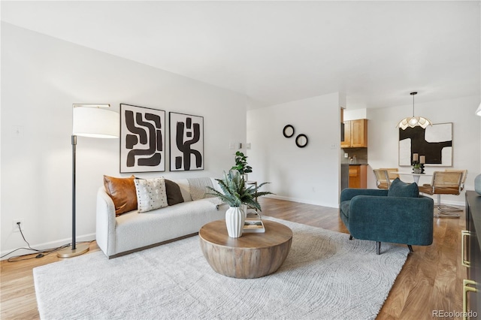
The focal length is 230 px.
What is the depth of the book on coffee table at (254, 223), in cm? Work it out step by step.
Edge pixels: (243, 229), (265, 229)
Actual size ≈ 22.5 cm
Size in the image = 265 − 243 = 22 px
Depth = focal length × actual size ÷ size in the image = 230 × 22.5 ÷ 22 = 235.2 cm
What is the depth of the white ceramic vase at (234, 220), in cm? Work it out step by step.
Edge pixels: (234, 206), (236, 238)
Actual size ≈ 29.0 cm
Size in the image = √((236 − 234)² + (238 − 206)²) = 32 px
Depth = focal length × actual size ÷ size in the image = 230 × 29.0 ÷ 32 = 208.4 cm
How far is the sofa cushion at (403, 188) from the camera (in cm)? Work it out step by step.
Edge pixels: (388, 190), (419, 191)
Actual size ≈ 35.2 cm
Size in the image = √((419 − 388)² + (191 − 190)²) = 31 px
Depth = focal length × actual size ÷ size in the image = 230 × 35.2 ÷ 31 = 261.2 cm
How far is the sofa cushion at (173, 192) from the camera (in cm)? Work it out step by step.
Edge pixels: (166, 179), (171, 205)
Actual size ≈ 38.4 cm
Size in the image = √((171 − 166)² + (205 − 179)²) = 26 px
Depth = focal length × actual size ÷ size in the image = 230 × 38.4 ÷ 26 = 339.7 cm
